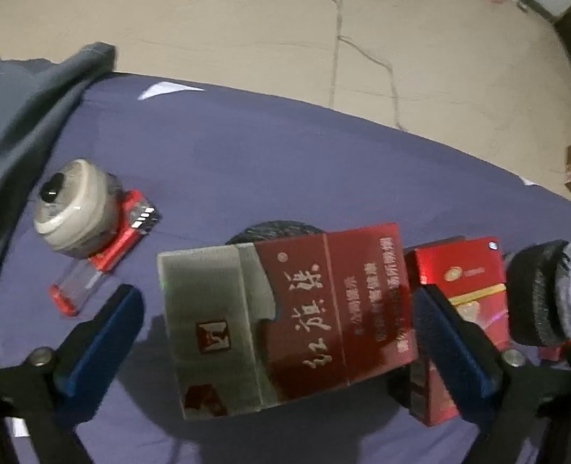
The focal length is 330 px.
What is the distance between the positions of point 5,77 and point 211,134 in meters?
0.154

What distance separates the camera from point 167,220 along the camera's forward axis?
17.5 cm

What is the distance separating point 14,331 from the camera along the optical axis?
0.145m

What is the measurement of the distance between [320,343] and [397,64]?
98.6cm

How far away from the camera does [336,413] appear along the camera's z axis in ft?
0.591

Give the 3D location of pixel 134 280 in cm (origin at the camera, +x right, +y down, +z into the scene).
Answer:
(-8.3, 2.9, 16.8)

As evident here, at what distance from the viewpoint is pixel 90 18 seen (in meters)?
0.687

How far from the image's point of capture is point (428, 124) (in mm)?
838

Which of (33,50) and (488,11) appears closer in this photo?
(33,50)

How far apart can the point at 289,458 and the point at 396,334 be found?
0.120 metres

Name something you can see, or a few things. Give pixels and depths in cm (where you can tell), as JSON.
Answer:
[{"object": "round beige tin", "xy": [76, 212], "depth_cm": 12.9}, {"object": "red pack", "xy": [462, 303]}, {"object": "purple tablecloth", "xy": [333, 175], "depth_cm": 19.1}, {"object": "red lighter", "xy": [103, 271], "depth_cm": 15.4}]

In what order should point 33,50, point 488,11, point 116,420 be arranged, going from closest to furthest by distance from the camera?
point 116,420 → point 33,50 → point 488,11

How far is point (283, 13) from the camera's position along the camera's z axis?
2.691 ft

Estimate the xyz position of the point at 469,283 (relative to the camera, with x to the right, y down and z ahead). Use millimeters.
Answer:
(89, 27, 142)

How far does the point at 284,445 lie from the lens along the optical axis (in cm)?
17.0

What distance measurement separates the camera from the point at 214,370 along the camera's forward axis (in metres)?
0.100

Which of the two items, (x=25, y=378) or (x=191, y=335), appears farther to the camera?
(x=191, y=335)

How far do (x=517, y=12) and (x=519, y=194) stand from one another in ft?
6.052
